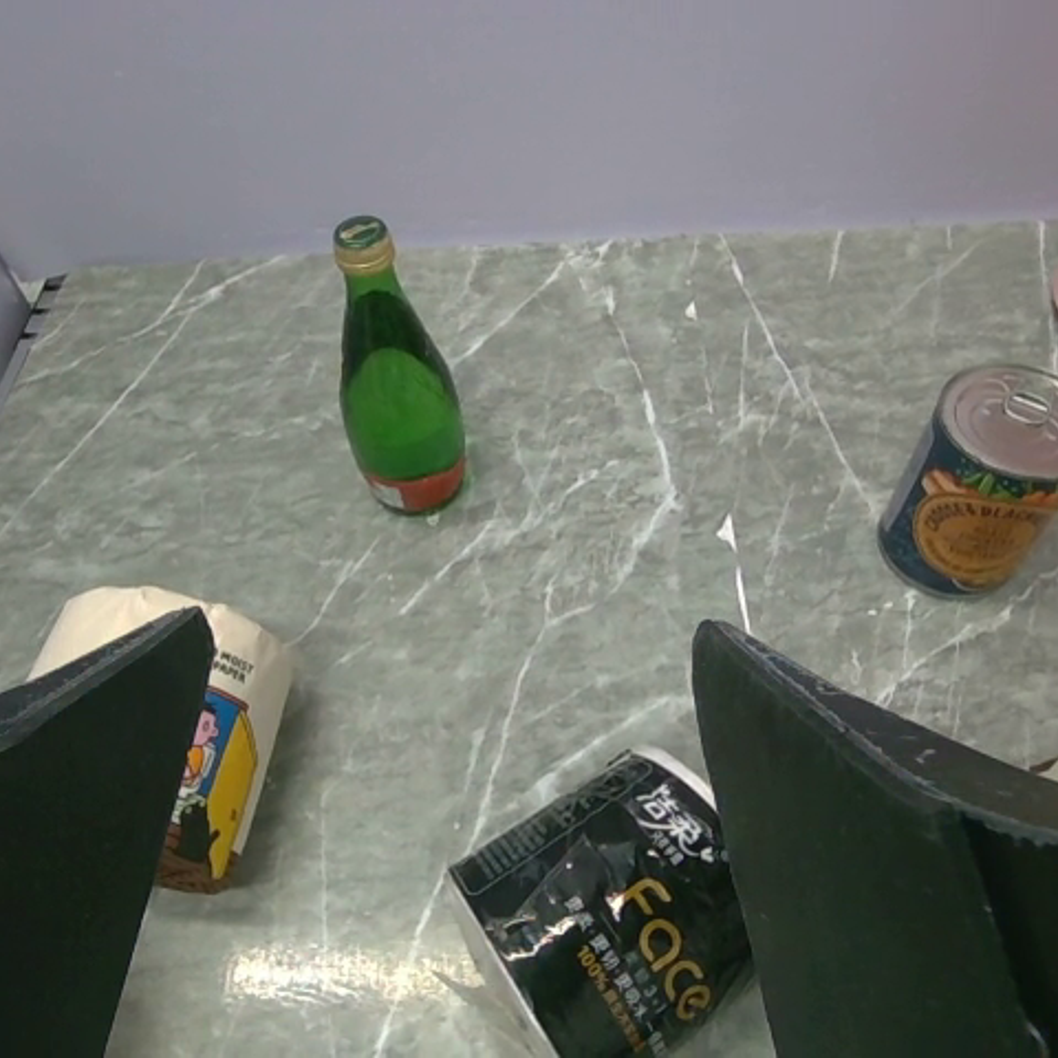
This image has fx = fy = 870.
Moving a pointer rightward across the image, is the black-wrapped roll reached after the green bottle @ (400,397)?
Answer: yes
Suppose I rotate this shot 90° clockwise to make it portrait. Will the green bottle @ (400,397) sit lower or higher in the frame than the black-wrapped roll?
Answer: higher
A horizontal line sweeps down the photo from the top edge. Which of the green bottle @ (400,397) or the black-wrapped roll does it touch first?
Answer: the green bottle
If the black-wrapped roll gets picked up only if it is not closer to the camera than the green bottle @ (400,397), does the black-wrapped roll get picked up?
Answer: no
